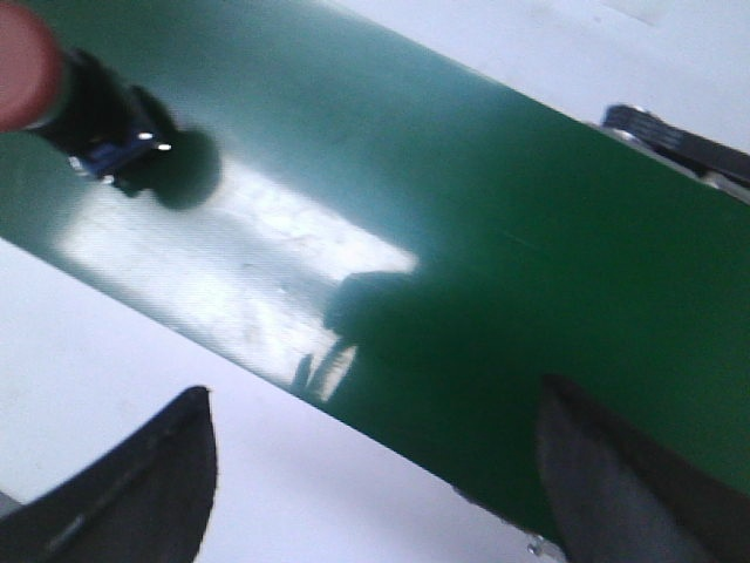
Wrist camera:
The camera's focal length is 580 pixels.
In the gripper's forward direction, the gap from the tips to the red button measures 57 mm.
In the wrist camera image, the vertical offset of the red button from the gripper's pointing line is 68 mm up.
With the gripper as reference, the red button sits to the left.
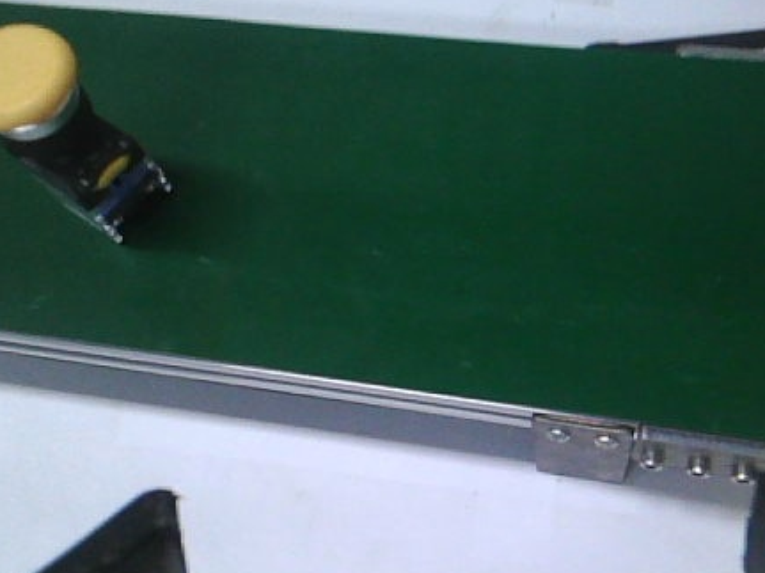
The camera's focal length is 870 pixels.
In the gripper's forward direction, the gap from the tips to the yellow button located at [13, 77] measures 165 mm.
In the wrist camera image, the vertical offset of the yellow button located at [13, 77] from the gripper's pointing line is 44 mm up.
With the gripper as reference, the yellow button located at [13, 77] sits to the left.
